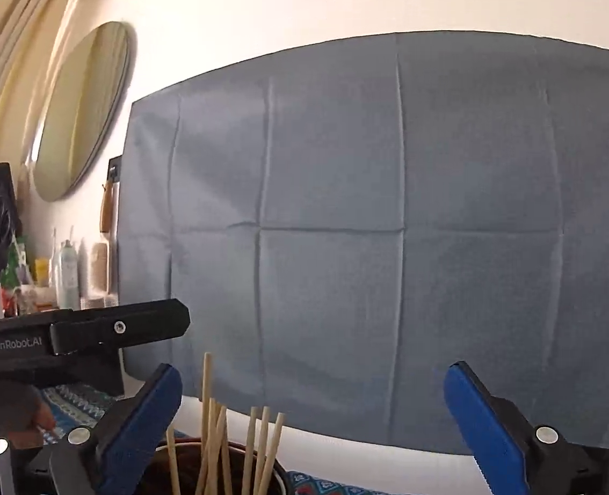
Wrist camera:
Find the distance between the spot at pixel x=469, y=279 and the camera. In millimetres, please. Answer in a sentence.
The camera sees the spot at pixel x=469, y=279 at a depth of 365 mm.

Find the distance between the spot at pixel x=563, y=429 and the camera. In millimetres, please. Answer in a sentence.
The camera sees the spot at pixel x=563, y=429 at a depth of 295 mm.

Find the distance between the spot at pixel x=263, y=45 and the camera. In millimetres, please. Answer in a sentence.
The camera sees the spot at pixel x=263, y=45 at a depth of 497 mm.

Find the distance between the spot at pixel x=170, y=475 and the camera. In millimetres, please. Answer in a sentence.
The camera sees the spot at pixel x=170, y=475 at a depth of 160 mm.

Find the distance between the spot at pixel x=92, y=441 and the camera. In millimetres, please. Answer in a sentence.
The camera sees the spot at pixel x=92, y=441 at a depth of 58 mm.

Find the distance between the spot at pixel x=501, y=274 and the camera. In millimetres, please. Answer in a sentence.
The camera sees the spot at pixel x=501, y=274 at a depth of 348 mm.

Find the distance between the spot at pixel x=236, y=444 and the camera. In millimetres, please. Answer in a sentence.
The estimated depth of the spot at pixel x=236, y=444 from the camera is 183 mm.

